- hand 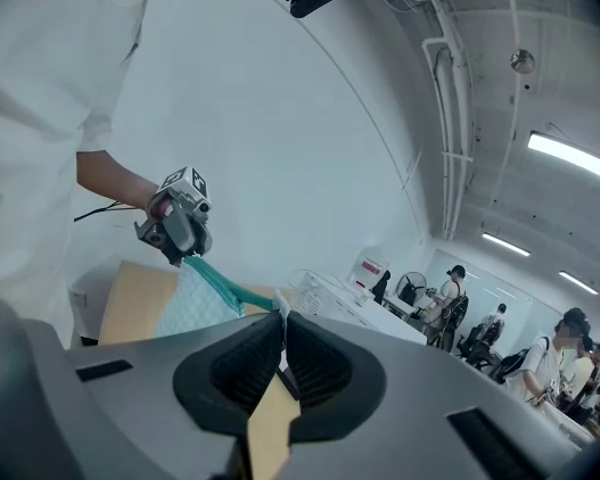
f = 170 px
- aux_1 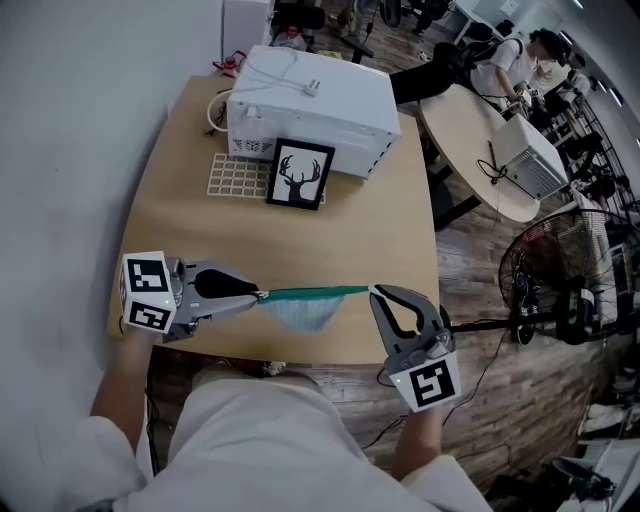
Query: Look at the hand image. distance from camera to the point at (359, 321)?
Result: roughly 467 millimeters
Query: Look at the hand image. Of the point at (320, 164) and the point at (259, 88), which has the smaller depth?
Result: the point at (259, 88)
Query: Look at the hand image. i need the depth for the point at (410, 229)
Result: roughly 2715 millimeters
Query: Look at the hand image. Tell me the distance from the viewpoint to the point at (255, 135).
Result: roughly 699 millimeters
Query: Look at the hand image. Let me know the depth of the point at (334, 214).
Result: roughly 1280 millimeters
